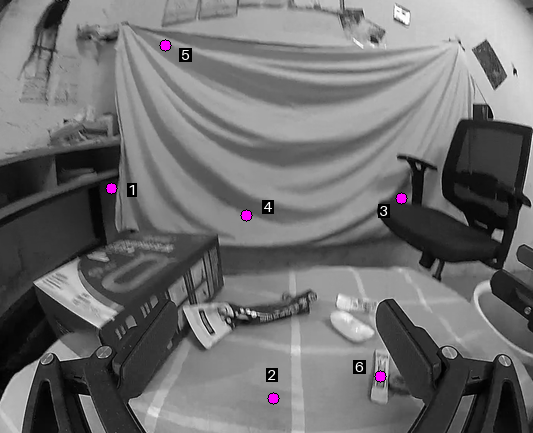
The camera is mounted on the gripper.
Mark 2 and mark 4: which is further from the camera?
mark 4
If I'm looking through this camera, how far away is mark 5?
about 819 millimetres
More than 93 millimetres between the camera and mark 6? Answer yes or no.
yes
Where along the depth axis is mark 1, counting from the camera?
about 1097 millimetres
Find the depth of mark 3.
about 991 millimetres
